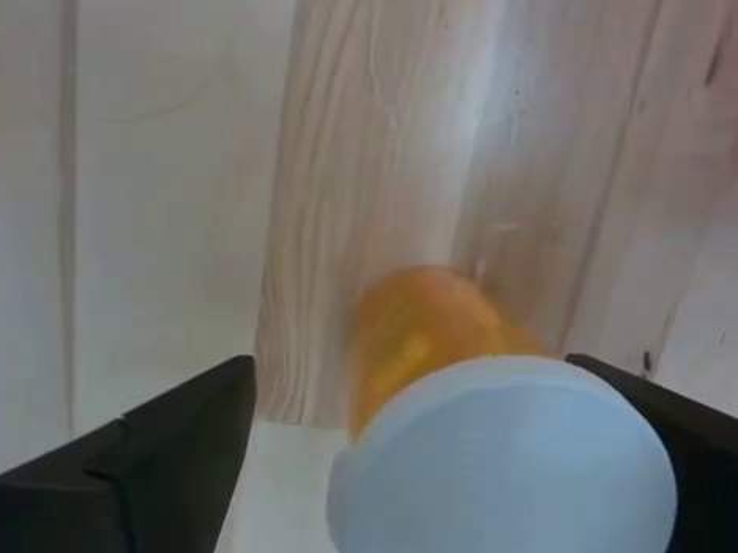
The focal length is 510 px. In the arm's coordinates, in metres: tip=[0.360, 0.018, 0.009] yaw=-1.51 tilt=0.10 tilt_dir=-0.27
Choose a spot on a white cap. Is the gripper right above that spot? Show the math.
White cap: pixel (505, 470)
Where the gripper would land: (411, 373)
Error right in the image: about 0.006 m
Error up in the image: about 0.009 m, after correcting for the viewing angle (in raw pixels, the point is below the landing spot)
Image right, in the arm's axes = (cos(yaw), sin(yaw)) = (cos(-1.51), sin(-1.51)) = (0.061, -0.998)
Image up, in the arm's axes = (-sin(yaw), cos(yaw)) = (0.998, 0.061)
Move = error right * image right + error up * image up = 0.006 * (0.061, -0.998) + 0.009 * (0.998, 0.061) = (0.009, -0.005) m
Target = tip + move = (0.360, 0.018) + (0.009, -0.005) = (0.369, 0.013) m
Distance to move = sqrt(0.009^2 + (-0.005)^2) = 0.010 m
Lined up (within 0.02 m)? 0.010 < 0.02, so yes
